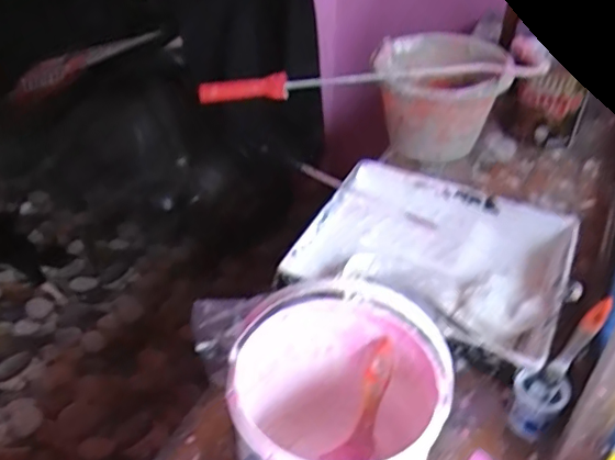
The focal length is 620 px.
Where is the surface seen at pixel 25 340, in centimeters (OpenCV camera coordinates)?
(-80.7, 31.8, 176.8)

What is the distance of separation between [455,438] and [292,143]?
123.5 centimetres

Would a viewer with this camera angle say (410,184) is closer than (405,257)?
No

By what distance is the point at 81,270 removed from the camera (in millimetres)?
2015

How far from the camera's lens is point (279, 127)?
1.772 m

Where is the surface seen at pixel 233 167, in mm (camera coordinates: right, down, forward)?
(-219, -185, 1826)

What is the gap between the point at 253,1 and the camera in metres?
1.459

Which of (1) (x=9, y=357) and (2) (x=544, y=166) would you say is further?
(1) (x=9, y=357)

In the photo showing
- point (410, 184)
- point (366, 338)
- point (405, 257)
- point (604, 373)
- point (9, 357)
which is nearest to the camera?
point (604, 373)

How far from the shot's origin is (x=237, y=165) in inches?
72.01

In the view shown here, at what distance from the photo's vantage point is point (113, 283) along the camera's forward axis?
79.19 inches

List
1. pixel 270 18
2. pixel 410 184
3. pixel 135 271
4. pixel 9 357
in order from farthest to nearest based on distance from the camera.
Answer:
pixel 135 271, pixel 9 357, pixel 270 18, pixel 410 184

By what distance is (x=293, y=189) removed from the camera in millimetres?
1933

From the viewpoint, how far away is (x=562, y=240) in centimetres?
91.5

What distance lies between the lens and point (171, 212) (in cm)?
188.5

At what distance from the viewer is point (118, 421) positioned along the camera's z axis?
62.04 inches

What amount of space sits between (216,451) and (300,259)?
0.278 metres

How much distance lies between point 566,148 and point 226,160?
0.952 meters

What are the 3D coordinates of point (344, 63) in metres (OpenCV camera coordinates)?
(0.116, -0.525, 1.945)

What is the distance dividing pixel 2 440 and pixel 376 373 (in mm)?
1312

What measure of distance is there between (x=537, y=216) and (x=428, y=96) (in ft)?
0.886

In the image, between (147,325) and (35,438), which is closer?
(35,438)

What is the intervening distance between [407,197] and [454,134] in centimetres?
20.1
